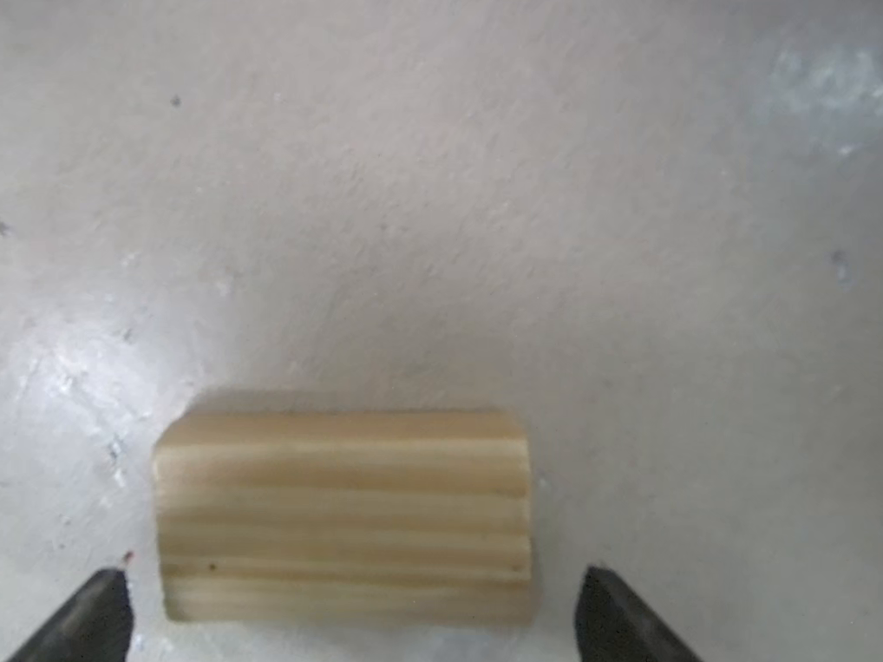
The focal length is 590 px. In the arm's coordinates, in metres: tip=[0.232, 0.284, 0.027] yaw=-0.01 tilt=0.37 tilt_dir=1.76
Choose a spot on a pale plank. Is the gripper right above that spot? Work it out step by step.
Pale plank: at (345, 514)
Going straight down, the gripper lands at: (348, 609)
Offset right in the picture ~ 0.000 m
Offset up in the picture ~ 0.015 m
Picture right, in the arm's axes = (cos(yaw), sin(yaw)) = (cos(-0.01), sin(-0.01)) = (1.000, -0.010)
Picture up, in the arm's axes = (-sin(yaw), cos(yaw)) = (0.010, 1.000)
Move = offset right * picture right + offset up * picture up = 0.000 * (1.000, -0.010) + 0.015 * (0.010, 1.000) = (0.000, 0.015) m
Target = tip + move = (0.232, 0.284) + (0.000, 0.015) = (0.232, 0.299) m
Length of the move = sqrt(0.000**2 + 0.015**2) = 0.015 m
Lined up (within 0.02 m)? 0.015 < 0.02, so yes
